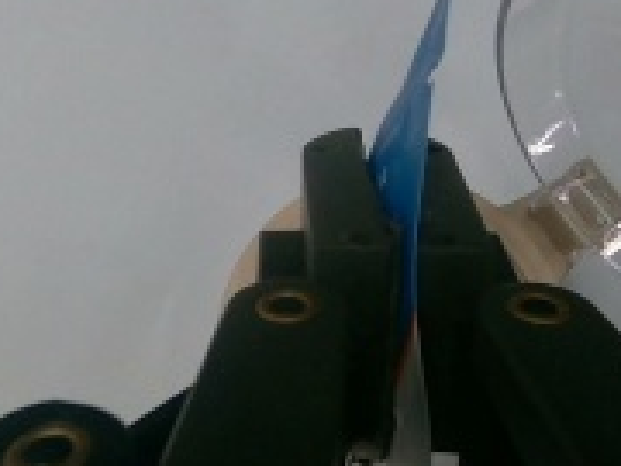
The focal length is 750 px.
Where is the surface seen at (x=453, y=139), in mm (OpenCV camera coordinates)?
(51, -34, 268)

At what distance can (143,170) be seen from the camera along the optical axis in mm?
273

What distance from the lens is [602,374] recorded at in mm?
68

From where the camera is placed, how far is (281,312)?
8.1 centimetres

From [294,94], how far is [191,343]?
0.097 metres

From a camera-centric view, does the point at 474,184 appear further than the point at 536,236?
Yes

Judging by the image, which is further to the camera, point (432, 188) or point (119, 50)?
point (119, 50)

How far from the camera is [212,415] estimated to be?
2.55 inches

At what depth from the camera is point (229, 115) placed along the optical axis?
274 millimetres

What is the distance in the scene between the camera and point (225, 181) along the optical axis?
0.271 meters

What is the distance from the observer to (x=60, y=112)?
10.93 inches

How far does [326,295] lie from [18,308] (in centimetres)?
21.6

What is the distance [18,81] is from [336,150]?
200 mm

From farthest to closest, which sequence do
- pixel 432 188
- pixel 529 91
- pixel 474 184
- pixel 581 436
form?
pixel 474 184 > pixel 529 91 > pixel 432 188 > pixel 581 436

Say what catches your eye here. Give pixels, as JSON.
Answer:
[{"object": "pouch", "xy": [401, 167]}]

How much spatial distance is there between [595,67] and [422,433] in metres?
0.081

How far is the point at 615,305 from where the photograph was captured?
257 mm

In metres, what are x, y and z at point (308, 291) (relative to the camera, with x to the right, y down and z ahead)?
(0.000, 0.006, 0.083)
